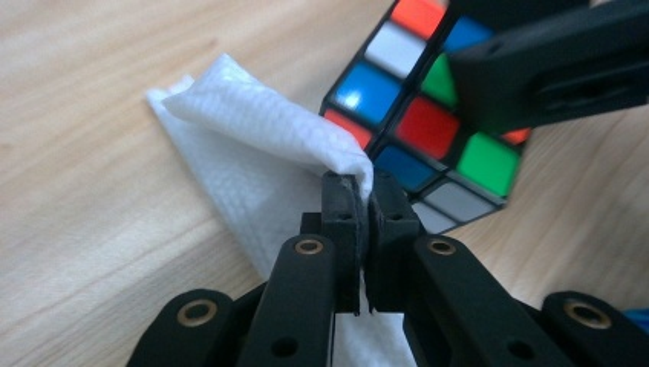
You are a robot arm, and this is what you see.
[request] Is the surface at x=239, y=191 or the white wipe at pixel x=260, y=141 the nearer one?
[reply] white wipe at pixel x=260, y=141
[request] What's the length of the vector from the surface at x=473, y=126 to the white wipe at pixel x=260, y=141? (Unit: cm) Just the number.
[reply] 5.7
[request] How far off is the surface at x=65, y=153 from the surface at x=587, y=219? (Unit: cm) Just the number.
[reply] 22.6
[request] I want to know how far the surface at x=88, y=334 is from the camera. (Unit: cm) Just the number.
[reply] 10.7
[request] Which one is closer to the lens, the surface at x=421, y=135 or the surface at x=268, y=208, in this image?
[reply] surface at x=421, y=135
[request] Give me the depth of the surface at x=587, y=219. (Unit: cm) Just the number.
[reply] 15.4
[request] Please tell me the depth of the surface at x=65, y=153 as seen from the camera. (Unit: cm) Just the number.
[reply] 12.5
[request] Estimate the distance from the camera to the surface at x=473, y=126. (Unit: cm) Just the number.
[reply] 8.7
